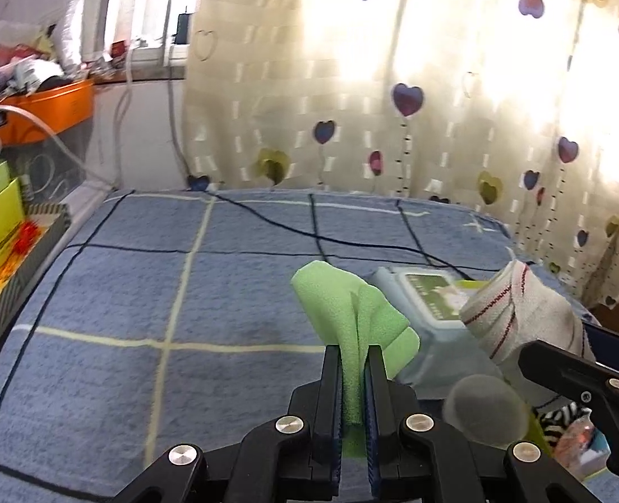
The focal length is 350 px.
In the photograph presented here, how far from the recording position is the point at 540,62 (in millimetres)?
494

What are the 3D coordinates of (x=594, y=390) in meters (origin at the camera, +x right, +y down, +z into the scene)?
(0.107, 0.053, 0.090)

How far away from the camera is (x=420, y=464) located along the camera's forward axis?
0.211ft

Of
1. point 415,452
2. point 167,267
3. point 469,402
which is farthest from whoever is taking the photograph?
point 167,267

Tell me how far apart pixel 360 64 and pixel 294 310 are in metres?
0.435

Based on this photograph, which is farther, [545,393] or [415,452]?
[545,393]

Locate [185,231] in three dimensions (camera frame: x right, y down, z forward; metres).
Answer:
(-0.180, -0.030, 0.478)

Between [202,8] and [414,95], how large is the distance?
1.363 feet

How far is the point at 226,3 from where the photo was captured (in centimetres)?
41.0

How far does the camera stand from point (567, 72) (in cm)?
48.3

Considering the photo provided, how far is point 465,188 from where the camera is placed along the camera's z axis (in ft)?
2.281

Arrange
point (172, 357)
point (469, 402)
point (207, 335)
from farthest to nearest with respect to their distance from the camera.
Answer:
point (207, 335) > point (172, 357) > point (469, 402)

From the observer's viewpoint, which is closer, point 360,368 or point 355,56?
point 360,368

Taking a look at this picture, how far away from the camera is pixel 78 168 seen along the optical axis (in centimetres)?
58.4

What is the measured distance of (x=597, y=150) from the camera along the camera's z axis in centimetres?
59.4

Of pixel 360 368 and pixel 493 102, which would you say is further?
pixel 493 102

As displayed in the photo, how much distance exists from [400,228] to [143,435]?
49.1cm

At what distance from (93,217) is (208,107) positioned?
25.8cm

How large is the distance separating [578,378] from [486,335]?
50 mm

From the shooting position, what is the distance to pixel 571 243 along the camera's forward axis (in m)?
0.729

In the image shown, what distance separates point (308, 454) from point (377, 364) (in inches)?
1.56

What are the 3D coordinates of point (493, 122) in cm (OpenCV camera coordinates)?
(37.6, -27.6, 60.9)

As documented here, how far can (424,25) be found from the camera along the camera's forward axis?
514mm
